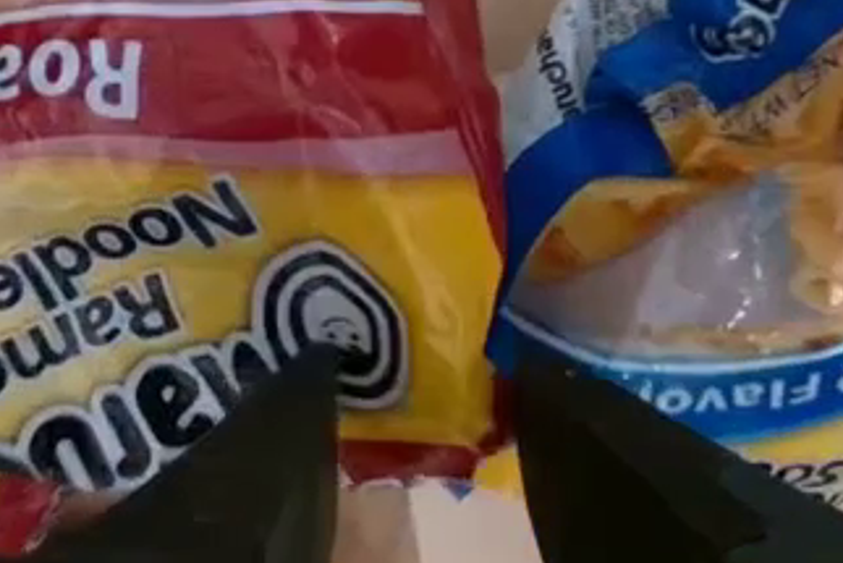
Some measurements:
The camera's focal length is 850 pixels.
Question: In the camera image, which one lacks the other on its left side: the red-brown packet at <388, 381> or the yellow-and-blue packet at <833, 145>?
(A) the yellow-and-blue packet
(B) the red-brown packet
Answer: (B) the red-brown packet

Question: Is it wrong to say the red-brown packet at <388, 381> isn't to the left of the yellow-and-blue packet at <833, 145>?
(A) yes
(B) no
Answer: (A) yes

Question: If this photo were flipped upside down, would the yellow-and-blue packet at <833, 145> appear below the red-brown packet at <388, 381>?
(A) no
(B) yes
Answer: (B) yes

